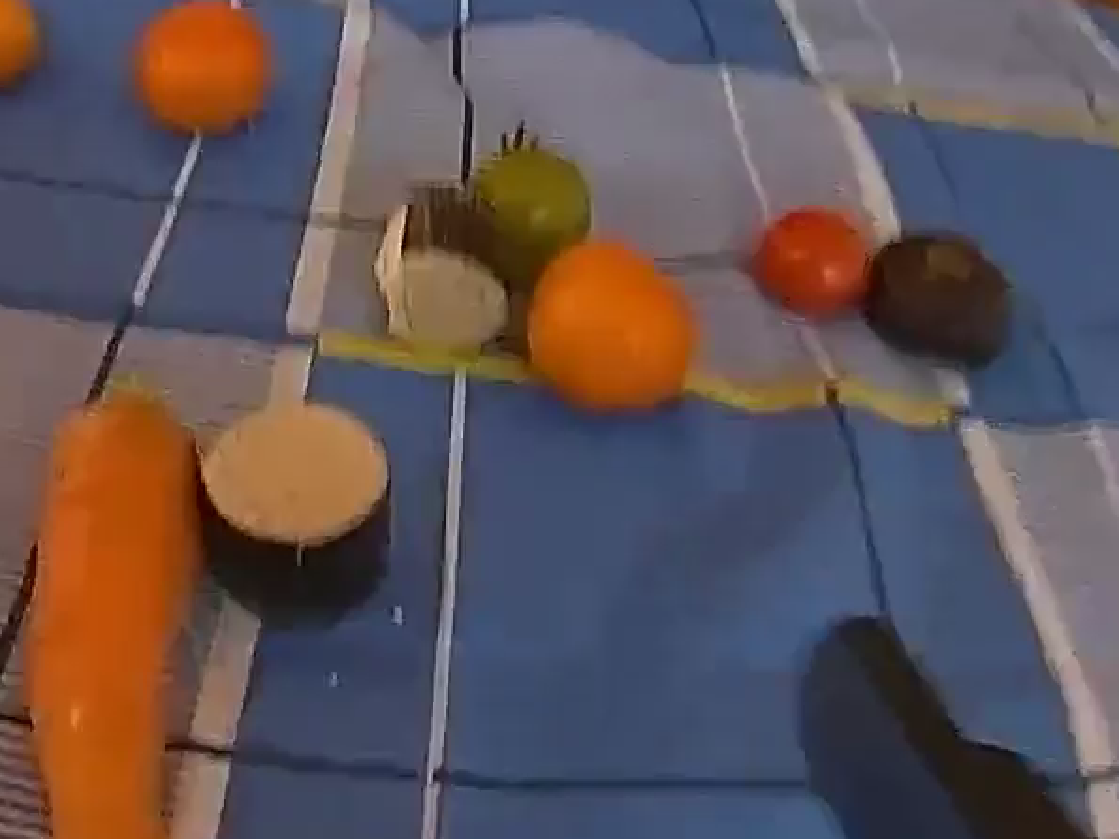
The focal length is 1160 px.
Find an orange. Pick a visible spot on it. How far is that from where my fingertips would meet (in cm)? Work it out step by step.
Where the fingertips would meet: at (400, 617), depth ≈ 12.9 cm
Orange: at (606, 315), depth ≈ 24.7 cm
Forward = object depth − fingertip depth = 24.7 − 12.9 = 11.8 cm
Right of the fingertips ≈ 4.5 cm
Down from the fingertips ≈ -3.3 cm
Total distance = √(forward² + right² + down²) = √(11.8² + 4.5² + (-3.3)²) = 13.1 cm
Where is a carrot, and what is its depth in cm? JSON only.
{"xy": [115, 527], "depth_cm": 19.1}
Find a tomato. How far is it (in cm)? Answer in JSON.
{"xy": [815, 264], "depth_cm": 28.5}
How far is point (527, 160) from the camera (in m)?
0.286
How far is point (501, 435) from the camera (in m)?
0.250
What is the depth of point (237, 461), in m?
0.205
